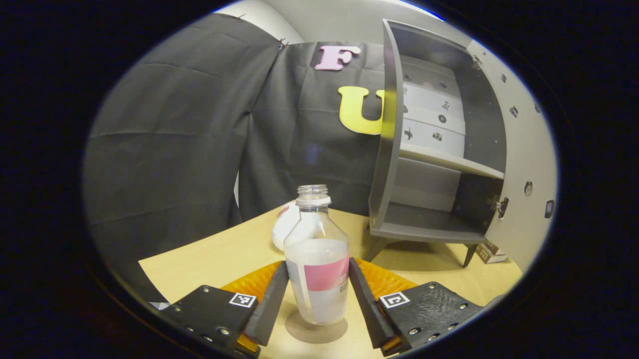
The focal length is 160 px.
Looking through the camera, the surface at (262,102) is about 33.7 in away.
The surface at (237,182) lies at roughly 37.5 in from the camera.
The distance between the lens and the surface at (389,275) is 3.9 in.
